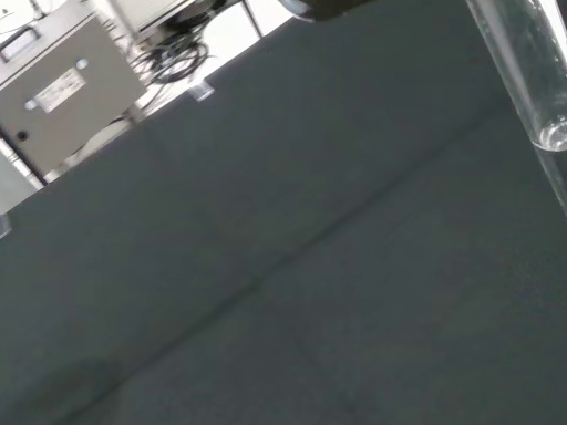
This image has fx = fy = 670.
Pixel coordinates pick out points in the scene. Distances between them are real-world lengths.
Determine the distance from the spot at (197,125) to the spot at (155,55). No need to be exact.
193 cm
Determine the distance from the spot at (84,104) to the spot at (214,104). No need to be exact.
142 cm
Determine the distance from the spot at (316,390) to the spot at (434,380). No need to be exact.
8 cm
